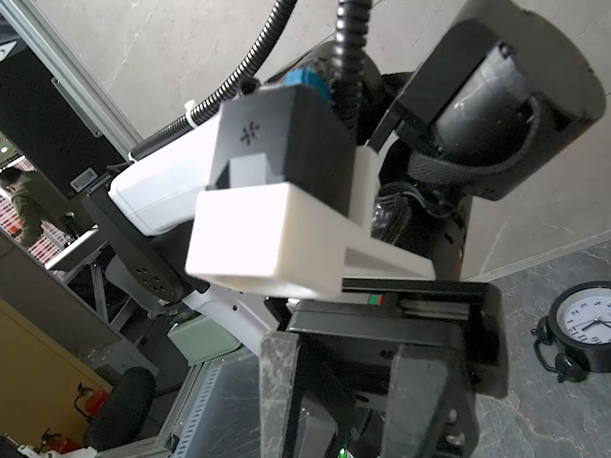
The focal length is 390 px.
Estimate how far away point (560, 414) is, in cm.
45.3
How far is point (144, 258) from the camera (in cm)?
34.9
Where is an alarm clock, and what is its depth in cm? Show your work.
Position in the image: (601, 325)
Edge pixels: (585, 282), (609, 371)
Size in the image = √((609 − 585)² + (371 − 282)²) = 92 px
Physical size ≈ 10.9 cm
Distance = focal length × physical size ÷ size in the image = 390 × 10.9 ÷ 92 = 46.2 cm
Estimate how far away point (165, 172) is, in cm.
28.2
